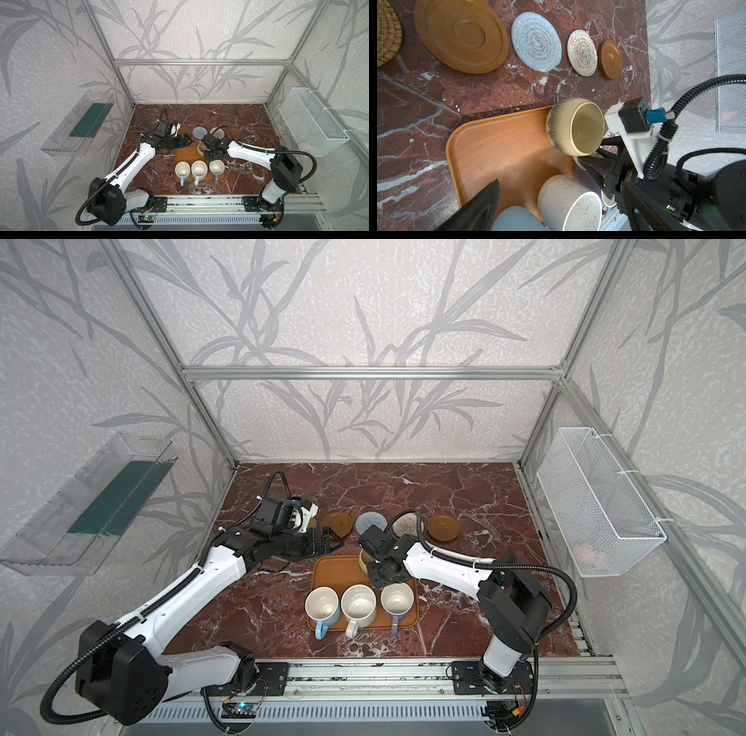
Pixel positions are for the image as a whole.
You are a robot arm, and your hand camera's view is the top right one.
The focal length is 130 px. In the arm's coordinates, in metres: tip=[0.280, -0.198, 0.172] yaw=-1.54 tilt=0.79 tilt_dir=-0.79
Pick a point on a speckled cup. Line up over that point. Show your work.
Speckled cup: pixel (562, 201)
Going straight down, the gripper lands at: (504, 150)
Error right in the image ≈ 0.068 m
Error up in the image ≈ -0.070 m
Image right, in the arm's axes = (cos(yaw), sin(yaw)) = (cos(-1.54), sin(-1.54)) = (0.031, -1.000)
Image up, in the arm's axes = (-sin(yaw), cos(yaw)) = (1.000, 0.031)
Move = error right × image right + error up × image up = 0.068 × (0.031, -1.000) + (-0.070) × (1.000, 0.031) = (-0.068, -0.070) m
New position = tip + move = (0.280, -0.198) + (-0.068, -0.070) = (0.212, -0.268) m
Length of the move = √((-0.068)² + (-0.070)²) = 0.098 m
Lined up before the move (within 0.02 m)? 0.098 ≥ 0.02, so no
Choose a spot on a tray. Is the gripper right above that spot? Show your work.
Tray: pixel (496, 143)
Going straight down, the gripper lands at: (504, 150)
Error right in the image ≈ -0.013 m
Error up in the image ≈ 0.011 m
Image right, in the arm's axes = (cos(yaw), sin(yaw)) = (cos(-1.54), sin(-1.54)) = (0.031, -1.000)
Image up, in the arm's axes = (-sin(yaw), cos(yaw)) = (1.000, 0.031)
Move = error right × image right + error up × image up = -0.013 × (0.031, -1.000) + 0.011 × (1.000, 0.031) = (0.011, 0.013) m
New position = tip + move = (0.280, -0.198) + (0.011, 0.013) = (0.291, -0.185) m
Length of the move = √(0.011² + 0.013²) = 0.017 m
Lined up (within 0.02 m)? 0.017 < 0.02, so yes
